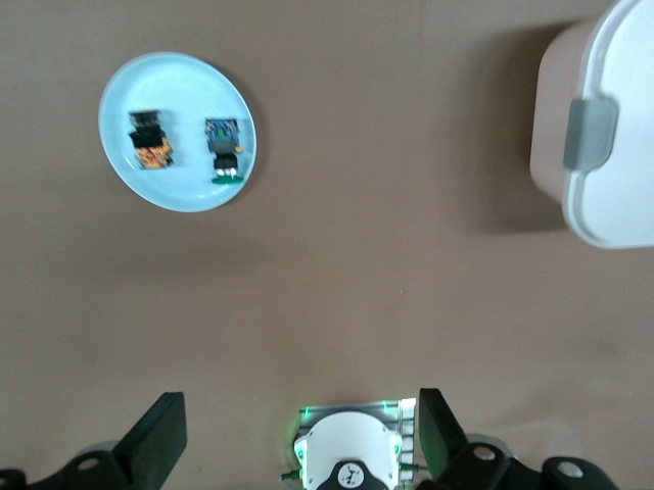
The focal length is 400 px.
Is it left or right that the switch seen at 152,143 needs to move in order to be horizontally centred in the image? Right
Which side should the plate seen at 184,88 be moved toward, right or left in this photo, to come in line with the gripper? Right
